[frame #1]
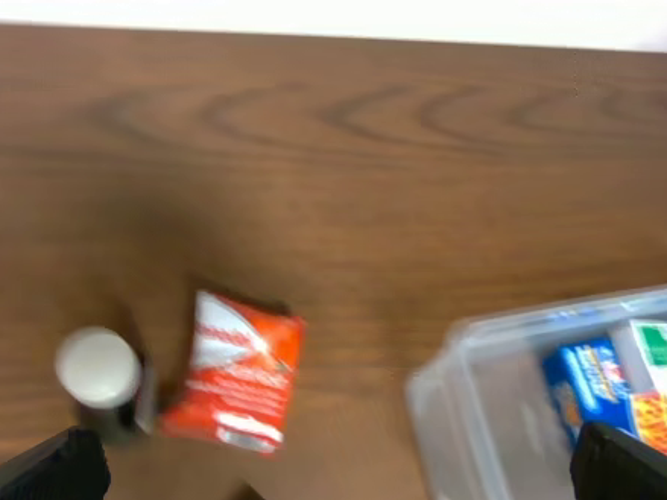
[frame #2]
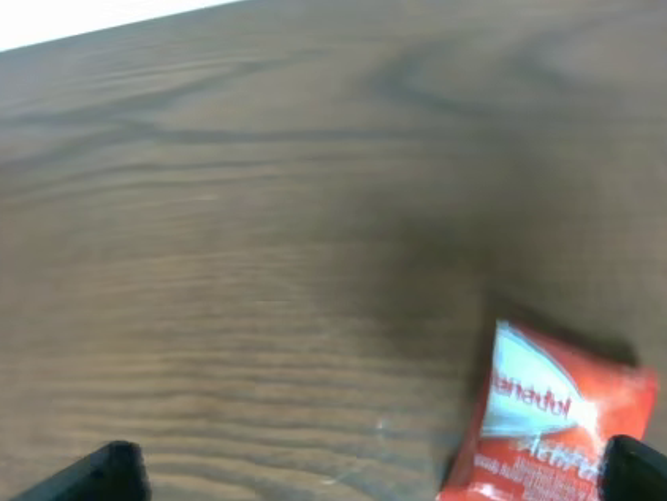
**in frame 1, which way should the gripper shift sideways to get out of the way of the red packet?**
right

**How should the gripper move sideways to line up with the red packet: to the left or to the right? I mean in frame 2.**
right

